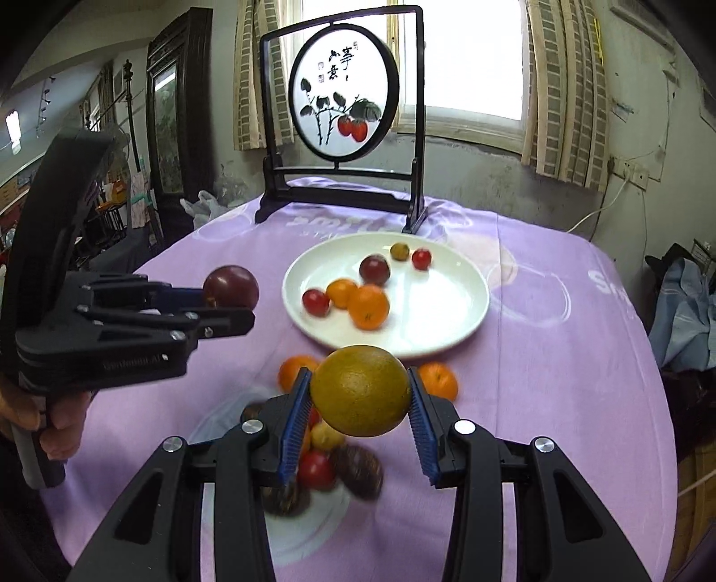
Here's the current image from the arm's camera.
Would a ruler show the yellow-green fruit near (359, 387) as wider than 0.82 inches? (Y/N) Y.
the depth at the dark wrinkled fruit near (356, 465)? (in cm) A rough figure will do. 16 centimeters.
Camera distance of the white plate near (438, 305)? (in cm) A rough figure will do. 33 centimeters.
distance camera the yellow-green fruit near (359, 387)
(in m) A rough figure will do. 0.09 meters.
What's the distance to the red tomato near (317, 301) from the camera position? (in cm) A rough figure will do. 31 centimeters.
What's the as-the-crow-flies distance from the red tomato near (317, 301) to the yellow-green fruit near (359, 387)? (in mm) 220 millimeters.
